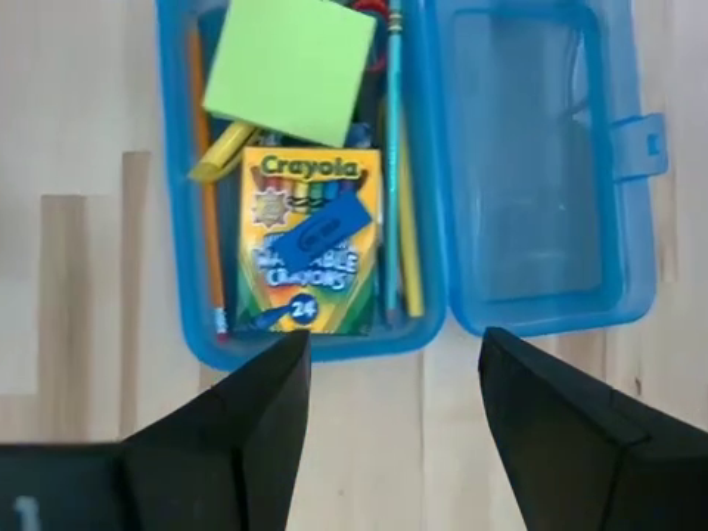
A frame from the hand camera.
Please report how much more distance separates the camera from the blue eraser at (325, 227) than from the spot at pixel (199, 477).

Approximately 0.199 metres.

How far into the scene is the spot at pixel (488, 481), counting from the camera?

Approximately 0.301 metres.

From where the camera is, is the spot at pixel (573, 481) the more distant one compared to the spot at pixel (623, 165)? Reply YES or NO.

NO.

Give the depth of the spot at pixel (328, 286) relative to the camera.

Approximately 0.251 metres.

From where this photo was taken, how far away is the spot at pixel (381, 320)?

Approximately 0.276 metres.

